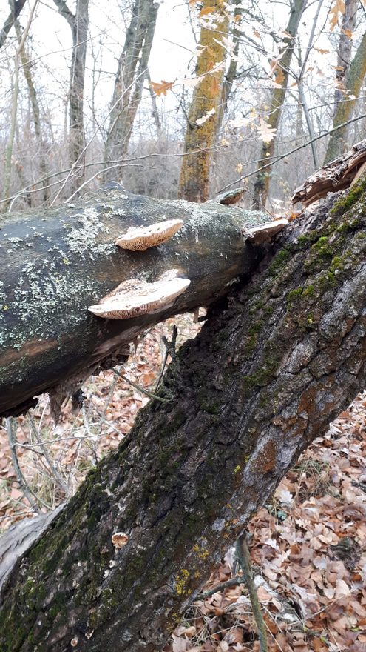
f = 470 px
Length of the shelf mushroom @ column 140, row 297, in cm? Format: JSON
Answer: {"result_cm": 12.5}
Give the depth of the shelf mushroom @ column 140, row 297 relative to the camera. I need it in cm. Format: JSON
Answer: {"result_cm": 55.4}
